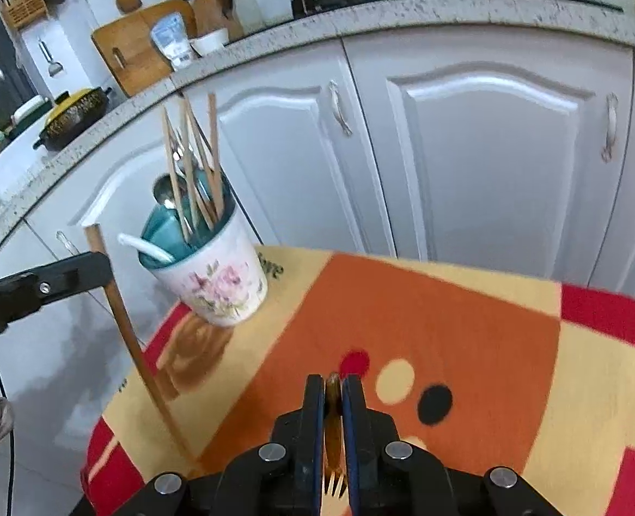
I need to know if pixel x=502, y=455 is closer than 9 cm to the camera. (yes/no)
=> No.
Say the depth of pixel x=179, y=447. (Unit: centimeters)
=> Approx. 27.2 cm.
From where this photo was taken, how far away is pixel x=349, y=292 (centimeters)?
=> Approx. 35.1 cm.
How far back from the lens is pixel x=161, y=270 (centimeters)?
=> Approx. 29.6 cm.
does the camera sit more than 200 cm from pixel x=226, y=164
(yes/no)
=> No.
